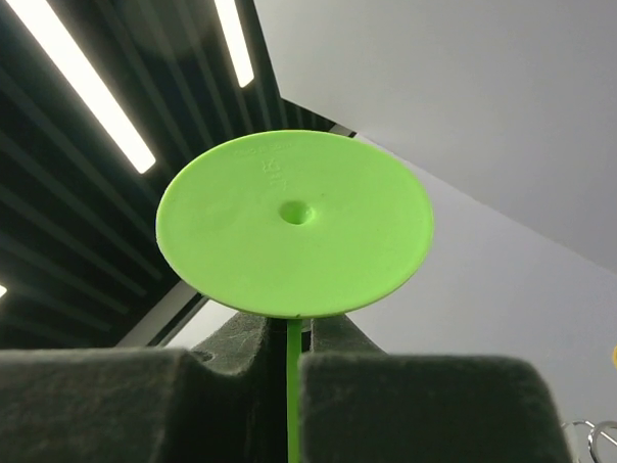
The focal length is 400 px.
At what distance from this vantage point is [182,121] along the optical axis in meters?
2.28

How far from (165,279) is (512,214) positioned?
2478 millimetres

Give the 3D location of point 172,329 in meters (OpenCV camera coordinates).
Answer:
(-0.959, 0.690, 2.828)

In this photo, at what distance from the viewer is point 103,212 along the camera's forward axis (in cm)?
216.3

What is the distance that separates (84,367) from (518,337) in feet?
3.11

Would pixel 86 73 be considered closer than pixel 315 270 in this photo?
No

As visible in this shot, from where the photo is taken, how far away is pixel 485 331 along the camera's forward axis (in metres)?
0.84

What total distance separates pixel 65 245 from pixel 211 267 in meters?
2.36

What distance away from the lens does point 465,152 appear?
876 millimetres

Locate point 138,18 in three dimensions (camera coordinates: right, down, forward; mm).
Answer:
(-762, -952, 1781)

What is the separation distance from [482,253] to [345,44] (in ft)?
1.84

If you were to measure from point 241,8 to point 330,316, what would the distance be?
2362 mm

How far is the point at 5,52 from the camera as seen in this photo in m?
1.46

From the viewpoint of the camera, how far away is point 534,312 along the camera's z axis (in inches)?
33.49

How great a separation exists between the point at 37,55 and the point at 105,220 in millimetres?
921

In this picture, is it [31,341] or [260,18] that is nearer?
[260,18]

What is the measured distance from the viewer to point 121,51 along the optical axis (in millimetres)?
1811

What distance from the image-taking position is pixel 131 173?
217.4 cm

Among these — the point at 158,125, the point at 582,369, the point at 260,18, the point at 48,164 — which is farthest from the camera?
the point at 158,125

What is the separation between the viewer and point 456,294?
0.89m

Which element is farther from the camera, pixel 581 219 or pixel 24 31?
pixel 24 31

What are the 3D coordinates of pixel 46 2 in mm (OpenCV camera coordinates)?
(-892, -779, 1357)

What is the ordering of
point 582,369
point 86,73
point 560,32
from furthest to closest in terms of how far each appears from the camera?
1. point 86,73
2. point 582,369
3. point 560,32
